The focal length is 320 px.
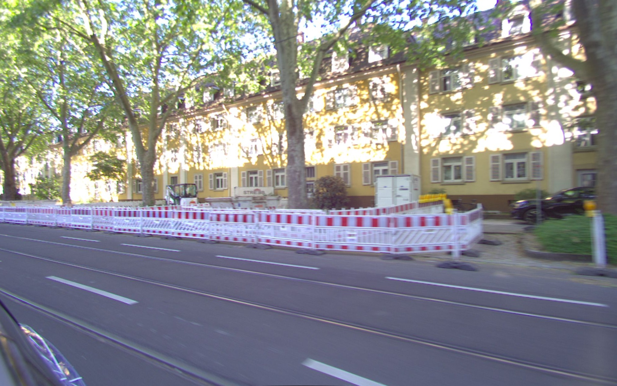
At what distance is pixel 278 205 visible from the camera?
16.7 m

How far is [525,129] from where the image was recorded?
62.1ft

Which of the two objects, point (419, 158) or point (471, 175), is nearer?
point (471, 175)

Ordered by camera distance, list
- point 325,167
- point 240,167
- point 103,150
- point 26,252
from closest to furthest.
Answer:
point 26,252
point 325,167
point 240,167
point 103,150

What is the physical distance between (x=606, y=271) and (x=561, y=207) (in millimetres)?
8151

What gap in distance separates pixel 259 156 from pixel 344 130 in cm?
834

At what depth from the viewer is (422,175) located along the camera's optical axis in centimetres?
2190

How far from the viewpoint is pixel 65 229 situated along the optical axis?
17976mm

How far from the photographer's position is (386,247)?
986 centimetres

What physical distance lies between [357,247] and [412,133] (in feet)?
45.9

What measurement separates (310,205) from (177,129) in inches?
1065

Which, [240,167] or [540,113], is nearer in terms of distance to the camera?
[540,113]

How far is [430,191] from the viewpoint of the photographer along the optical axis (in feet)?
70.9

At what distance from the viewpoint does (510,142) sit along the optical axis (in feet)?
63.0

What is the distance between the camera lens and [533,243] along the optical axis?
28.9 ft

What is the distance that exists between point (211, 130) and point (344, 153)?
1509 centimetres

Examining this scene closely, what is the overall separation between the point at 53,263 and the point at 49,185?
51.1 meters

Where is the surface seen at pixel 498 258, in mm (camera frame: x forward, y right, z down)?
(8081, 4920, 1625)

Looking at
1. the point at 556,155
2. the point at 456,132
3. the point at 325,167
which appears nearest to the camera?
the point at 556,155

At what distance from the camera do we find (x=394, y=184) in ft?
62.7

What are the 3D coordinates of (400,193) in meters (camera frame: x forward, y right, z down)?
(18.93, 5.74, 0.10)

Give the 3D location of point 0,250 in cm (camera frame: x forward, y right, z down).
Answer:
(1023, -968, 180)

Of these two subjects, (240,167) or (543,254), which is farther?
(240,167)
